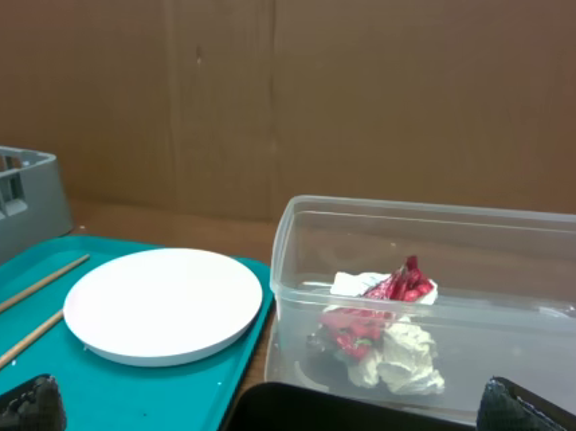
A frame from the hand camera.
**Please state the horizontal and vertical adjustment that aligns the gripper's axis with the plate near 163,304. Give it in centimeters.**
10.7 centimeters left; 16.7 centimeters down.

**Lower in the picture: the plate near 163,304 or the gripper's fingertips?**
The gripper's fingertips.

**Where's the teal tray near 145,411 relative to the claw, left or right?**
Left.

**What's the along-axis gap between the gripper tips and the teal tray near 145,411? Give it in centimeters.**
16.5 centimeters.

